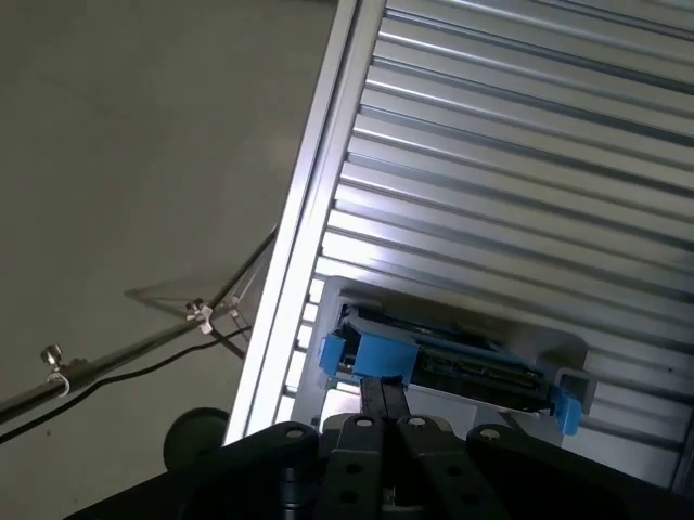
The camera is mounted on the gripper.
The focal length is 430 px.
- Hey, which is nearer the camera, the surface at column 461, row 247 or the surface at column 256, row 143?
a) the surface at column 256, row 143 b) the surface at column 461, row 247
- b
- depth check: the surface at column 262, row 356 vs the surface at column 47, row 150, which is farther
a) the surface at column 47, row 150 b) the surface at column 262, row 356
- a
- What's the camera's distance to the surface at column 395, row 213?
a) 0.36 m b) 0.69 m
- a
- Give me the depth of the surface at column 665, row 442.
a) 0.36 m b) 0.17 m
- a
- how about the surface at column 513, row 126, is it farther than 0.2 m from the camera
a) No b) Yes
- b
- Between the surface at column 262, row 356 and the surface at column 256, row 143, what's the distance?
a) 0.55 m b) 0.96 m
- b
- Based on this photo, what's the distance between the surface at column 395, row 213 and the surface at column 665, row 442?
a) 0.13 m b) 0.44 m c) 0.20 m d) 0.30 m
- d
